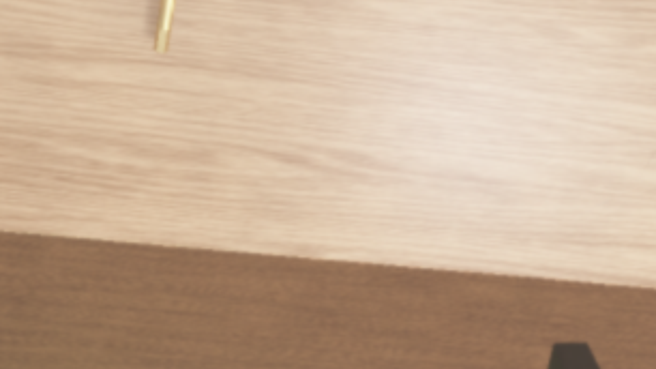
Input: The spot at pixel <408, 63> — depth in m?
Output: 0.367
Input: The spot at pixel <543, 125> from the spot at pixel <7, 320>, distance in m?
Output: 1.213
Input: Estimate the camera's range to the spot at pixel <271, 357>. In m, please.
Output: 1.472
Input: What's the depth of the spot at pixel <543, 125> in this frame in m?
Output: 0.388
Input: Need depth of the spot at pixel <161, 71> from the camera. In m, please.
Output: 0.356
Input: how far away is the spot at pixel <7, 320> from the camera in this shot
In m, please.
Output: 1.377
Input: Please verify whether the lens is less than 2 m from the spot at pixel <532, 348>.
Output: yes
